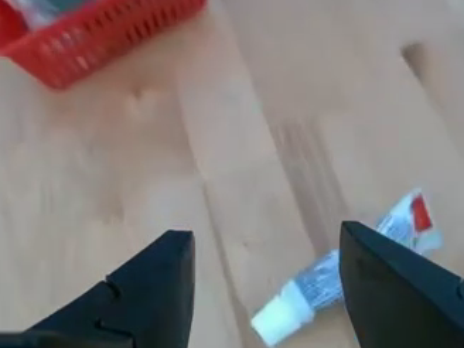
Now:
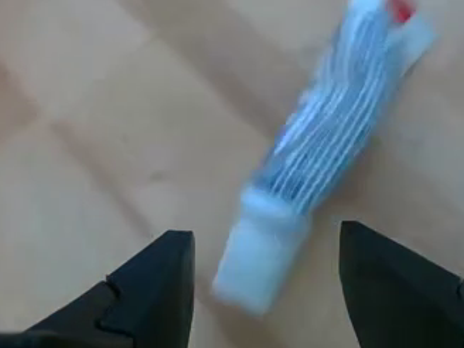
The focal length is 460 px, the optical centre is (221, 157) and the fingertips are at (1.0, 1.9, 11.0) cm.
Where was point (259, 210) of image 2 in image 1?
[293, 295]
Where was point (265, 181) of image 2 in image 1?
[301, 282]
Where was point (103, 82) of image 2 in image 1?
[239, 172]
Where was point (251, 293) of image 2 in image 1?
[268, 337]
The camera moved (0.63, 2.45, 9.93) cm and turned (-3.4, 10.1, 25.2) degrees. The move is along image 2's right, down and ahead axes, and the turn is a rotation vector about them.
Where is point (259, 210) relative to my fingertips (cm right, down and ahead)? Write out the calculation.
In image 1: (293, 295)
Lens distortion: small
Corrected for the turn = (293, 295) rotated by (3.4, -10.1, -25.2) degrees = (258, 239)
Parallax in y = 239 - 210 = 29 px
Pixels from centre = 239 - 157 = 82 px
Depth = (focal length · move down - pixels from centre · move ahead) / parallax = (460 · 2.45 - 82 · 9.93) / 29 = (1127 - 814.26) / 29 = 312.74 / 29 = 10.8 cm
Right of the camera = (x - centre x) · depth / focal length = (259 - 221) · 10.8 / 460 = 0.9 cm
Down from the camera = (y - centre y) · depth / focal length = (210 - 157) · 10.8 / 460 = 1.2 cm
From the fingertips = (right, down, depth) - fingertips = (0.9, 1.2, 10.8) - (1.0, 1.9, 11.0) = (-0.1, -0.7, -0.2) cm
If I closed now, would that point be between the fingertips? yes
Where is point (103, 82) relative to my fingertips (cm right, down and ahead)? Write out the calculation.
In image 1: (239, 172)
Lens distortion: small
Corrected for the turn = (239, 172) rotated by (3.4, -10.1, -25.2) degrees = (159, 154)
Parallax in y = 154 - 82 = 72 px
Pixels from centre = 154 - 157 = -3 px
Depth = (focal length · move down - pixels from centre · move ahead) / parallax = (460 · 2.45 - (-3) · 9.93) / 72 = (1127 - (-29.79)) / 72 = 1156.79 / 72 = 16.1 cm
Right of the camera = (x - centre x) · depth / focal length = (103 - 221) · 16.1 / 460 = -4.1 cm
Down from the camera = (y - centre y) · depth / focal length = (82 - 157) · 16.1 / 460 = -2.6 cm
From the fingertips = (right, down, depth) - fingertips = (-4.1, -2.6, 16.1) - (1.0, 1.9, 11.0) = (-5.1, -4.5, 5.1) cm
If I closed now, would that point be between the fingertips? no
